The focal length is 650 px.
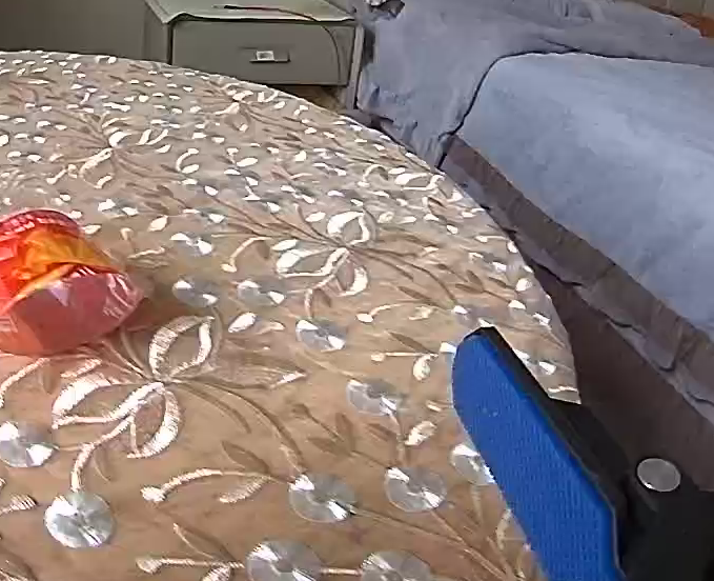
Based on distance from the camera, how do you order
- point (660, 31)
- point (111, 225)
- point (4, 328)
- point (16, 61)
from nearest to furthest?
point (4, 328), point (111, 225), point (16, 61), point (660, 31)

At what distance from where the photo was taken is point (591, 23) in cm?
143.3

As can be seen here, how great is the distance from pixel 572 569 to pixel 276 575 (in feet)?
0.496

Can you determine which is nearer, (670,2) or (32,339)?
(32,339)

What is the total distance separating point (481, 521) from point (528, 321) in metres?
0.147

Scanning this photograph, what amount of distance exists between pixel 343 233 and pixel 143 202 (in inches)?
5.03

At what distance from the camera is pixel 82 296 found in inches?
10.07

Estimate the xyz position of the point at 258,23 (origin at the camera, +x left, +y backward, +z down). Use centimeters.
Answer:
(20.6, -133.5, -58.8)

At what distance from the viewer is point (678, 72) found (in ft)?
4.128

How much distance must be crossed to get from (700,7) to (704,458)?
7.133ft

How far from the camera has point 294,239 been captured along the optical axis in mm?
389

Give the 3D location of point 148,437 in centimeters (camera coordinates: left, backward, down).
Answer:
(8.0, -24.5, 6.1)

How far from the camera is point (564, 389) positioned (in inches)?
12.43

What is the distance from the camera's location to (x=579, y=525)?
8.0 centimetres

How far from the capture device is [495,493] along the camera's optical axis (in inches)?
9.99

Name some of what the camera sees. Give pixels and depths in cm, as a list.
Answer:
- nightstand [248,32]: 133.6 cm
- brown floral cloth [195,473]: 23.7 cm
- red-orange wrapper [42,279]: 24.3 cm

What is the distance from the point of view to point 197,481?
0.767 ft

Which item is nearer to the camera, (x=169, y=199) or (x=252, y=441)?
(x=252, y=441)
